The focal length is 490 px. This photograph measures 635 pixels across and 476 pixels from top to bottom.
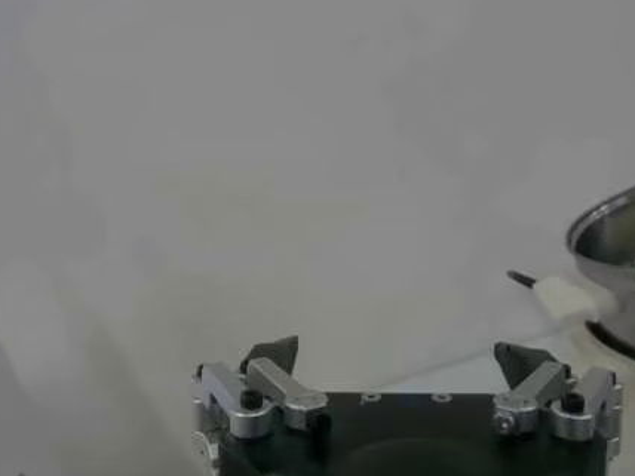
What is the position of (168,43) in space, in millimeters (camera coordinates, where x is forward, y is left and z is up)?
(650, 191, 251)

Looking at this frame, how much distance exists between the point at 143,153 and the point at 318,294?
1.017 ft

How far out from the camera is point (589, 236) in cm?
45.0

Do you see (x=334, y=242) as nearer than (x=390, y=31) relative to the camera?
No

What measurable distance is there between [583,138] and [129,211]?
0.635m

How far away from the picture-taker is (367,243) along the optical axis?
2.275 feet

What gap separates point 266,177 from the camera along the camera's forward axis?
0.683 meters

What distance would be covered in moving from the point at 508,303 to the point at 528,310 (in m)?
0.034

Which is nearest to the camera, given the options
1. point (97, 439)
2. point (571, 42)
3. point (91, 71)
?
point (571, 42)

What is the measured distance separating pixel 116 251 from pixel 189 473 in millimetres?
384

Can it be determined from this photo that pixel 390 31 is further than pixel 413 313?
No

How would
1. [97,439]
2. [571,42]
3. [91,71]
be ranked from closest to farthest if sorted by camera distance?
1. [571,42]
2. [91,71]
3. [97,439]

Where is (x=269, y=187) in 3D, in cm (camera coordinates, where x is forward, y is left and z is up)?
(68.6, 6.5, 7.0)

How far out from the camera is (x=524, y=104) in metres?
0.620

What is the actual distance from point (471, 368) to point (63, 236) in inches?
24.25

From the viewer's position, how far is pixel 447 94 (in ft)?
2.062

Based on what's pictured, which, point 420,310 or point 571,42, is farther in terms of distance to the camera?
point 420,310

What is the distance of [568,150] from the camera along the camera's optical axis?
62.9cm

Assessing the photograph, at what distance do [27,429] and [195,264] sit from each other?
29.7 cm

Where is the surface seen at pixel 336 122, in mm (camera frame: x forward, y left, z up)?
(654, -26, 155)

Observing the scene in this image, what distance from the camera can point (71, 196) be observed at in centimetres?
71.5

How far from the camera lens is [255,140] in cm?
67.1

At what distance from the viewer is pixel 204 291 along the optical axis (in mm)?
736
